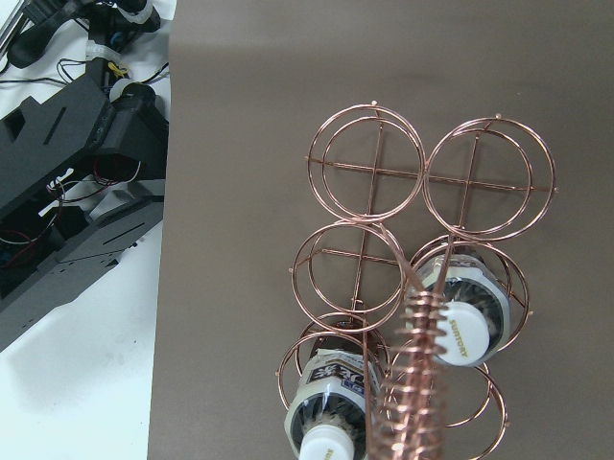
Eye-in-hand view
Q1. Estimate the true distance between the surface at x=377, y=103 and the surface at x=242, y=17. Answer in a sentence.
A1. The distance separating the surface at x=377, y=103 and the surface at x=242, y=17 is roughly 6.4 inches.

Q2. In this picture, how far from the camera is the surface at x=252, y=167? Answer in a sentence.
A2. The surface at x=252, y=167 has a depth from the camera of 18.2 inches.

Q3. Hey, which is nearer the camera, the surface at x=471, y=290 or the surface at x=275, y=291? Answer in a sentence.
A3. Of the surface at x=471, y=290 and the surface at x=275, y=291, the lower depth value goes to the surface at x=471, y=290.

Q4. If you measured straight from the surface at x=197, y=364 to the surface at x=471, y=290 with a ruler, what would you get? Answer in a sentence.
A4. Measured point to point, the surface at x=197, y=364 and the surface at x=471, y=290 are 12.8 inches apart.

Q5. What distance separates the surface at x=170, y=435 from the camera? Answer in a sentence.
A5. From where the picture was taken, the surface at x=170, y=435 is about 20.0 inches away.

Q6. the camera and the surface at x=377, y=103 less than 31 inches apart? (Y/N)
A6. Y

